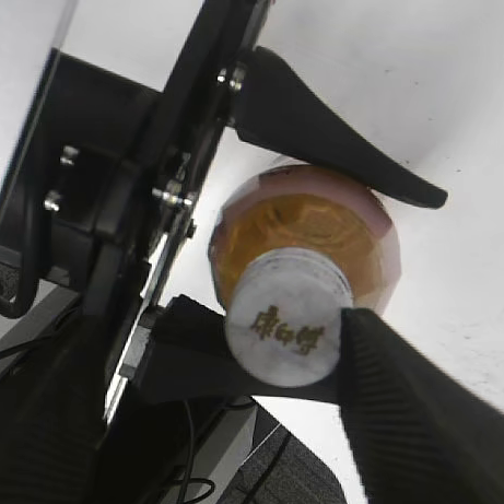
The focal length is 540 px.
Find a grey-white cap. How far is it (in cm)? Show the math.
Pixel: (290, 294)
Endpoints: (271, 384), (304, 249)
Apparent span = sqrt((304 - 271)^2 + (384 - 249)^2) = 139 px
Actual span ≈ 3.3 cm
Depth = focal length * actual span / apparent span = 540 * 3.3 / 139 = 12.8 cm
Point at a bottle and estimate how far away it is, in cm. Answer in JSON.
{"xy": [278, 267], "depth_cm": 12.5}
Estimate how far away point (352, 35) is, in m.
0.32
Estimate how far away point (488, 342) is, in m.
0.33
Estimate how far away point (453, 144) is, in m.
0.32
